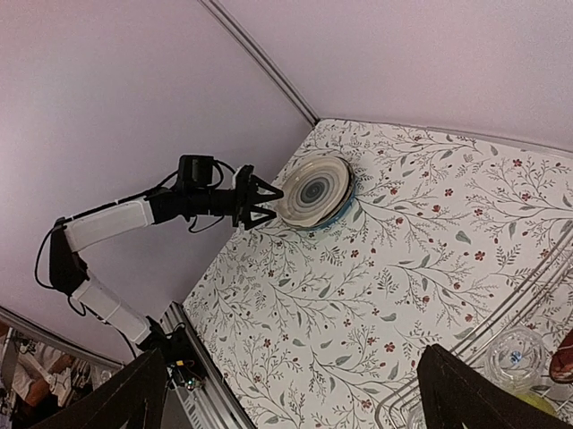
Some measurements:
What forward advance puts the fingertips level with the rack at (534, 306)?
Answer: 164 mm.
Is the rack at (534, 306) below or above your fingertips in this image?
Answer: Above.
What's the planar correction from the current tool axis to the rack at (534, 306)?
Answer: Right 339 mm, down 162 mm.
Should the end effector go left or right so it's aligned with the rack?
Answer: Right.
